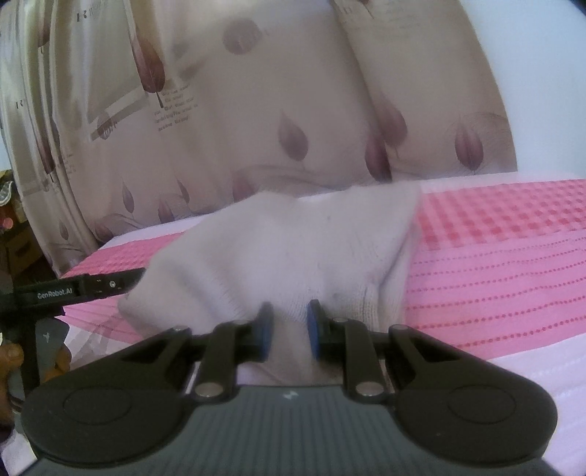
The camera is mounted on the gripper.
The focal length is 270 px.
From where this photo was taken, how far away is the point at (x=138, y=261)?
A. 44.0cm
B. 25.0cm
A.
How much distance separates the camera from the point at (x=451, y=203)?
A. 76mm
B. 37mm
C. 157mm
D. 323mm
D.
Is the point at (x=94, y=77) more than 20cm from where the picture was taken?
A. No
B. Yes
B.
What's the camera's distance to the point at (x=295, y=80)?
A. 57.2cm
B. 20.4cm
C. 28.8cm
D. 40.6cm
D.
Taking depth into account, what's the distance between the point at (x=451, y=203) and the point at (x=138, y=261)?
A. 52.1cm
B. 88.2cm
A.
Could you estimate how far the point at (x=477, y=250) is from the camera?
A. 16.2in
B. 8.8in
B.
